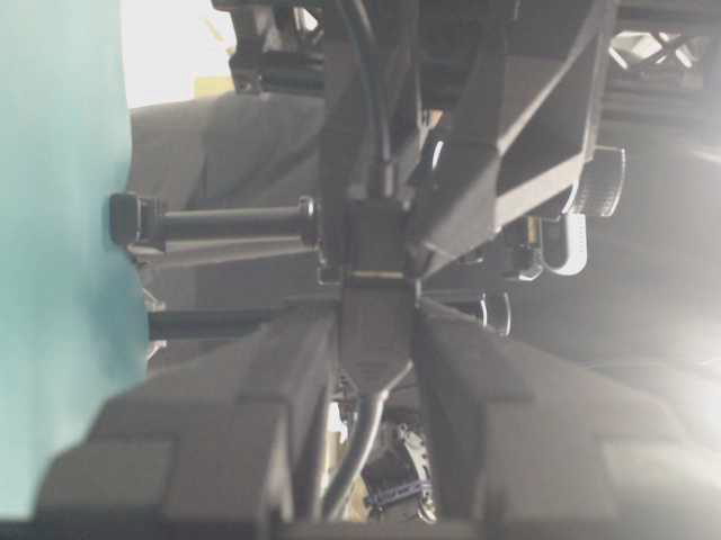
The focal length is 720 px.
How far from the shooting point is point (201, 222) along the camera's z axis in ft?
1.925

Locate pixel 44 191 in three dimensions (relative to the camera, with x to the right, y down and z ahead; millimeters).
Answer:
(-153, -37, 361)

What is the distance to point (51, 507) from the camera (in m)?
0.065

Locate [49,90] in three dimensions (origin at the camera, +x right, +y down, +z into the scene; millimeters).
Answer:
(-153, -90, 366)

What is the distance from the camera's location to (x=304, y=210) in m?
0.590

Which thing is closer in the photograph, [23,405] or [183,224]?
[23,405]

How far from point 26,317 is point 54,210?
0.064 meters

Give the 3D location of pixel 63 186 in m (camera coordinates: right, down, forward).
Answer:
(-0.153, -0.043, 0.388)

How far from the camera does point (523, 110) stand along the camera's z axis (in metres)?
0.157

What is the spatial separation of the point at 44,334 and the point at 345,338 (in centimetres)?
25.2

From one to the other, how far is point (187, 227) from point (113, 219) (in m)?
0.088

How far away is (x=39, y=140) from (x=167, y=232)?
218 millimetres

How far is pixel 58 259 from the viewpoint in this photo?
37.8 centimetres

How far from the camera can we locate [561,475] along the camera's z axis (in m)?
0.071

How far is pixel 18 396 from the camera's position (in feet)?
1.080

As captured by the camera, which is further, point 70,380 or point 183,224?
point 183,224

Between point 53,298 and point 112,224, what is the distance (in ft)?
0.451

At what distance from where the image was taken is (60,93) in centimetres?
38.1

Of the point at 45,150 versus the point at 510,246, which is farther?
the point at 510,246

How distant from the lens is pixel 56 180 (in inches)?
14.82
